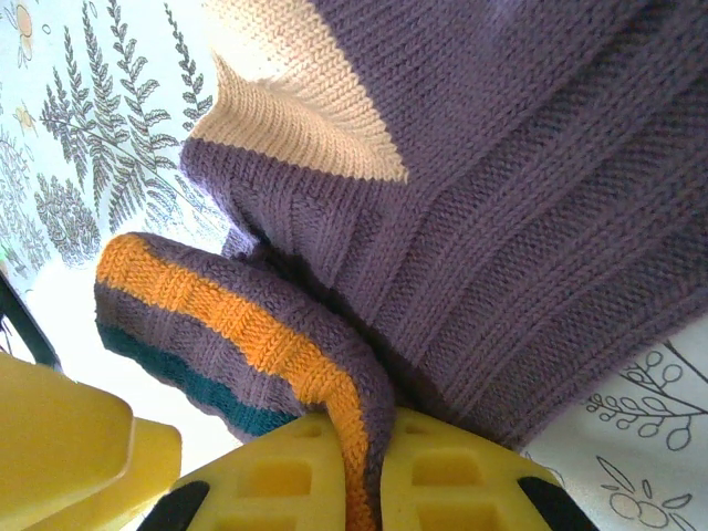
Is the gap between the camera and pixel column 20, row 481 smaller than 0.16 meters?

yes

Can you measure pixel column 40, row 337 to the purple sock located at column 530, row 199?

Somewhere around 0.332 meters.

Can you see whether pixel column 92, row 269 or the purple sock located at column 530, row 199 is farther from the camera?

Pixel column 92, row 269 is further away.

Say the depth of pixel column 370, row 199.

Close to 0.079 meters.

What is the distance between the camera and pixel column 500, row 184?

About 0.066 meters from the camera.

Find the depth of pixel column 272, row 302.

About 0.081 meters from the camera.

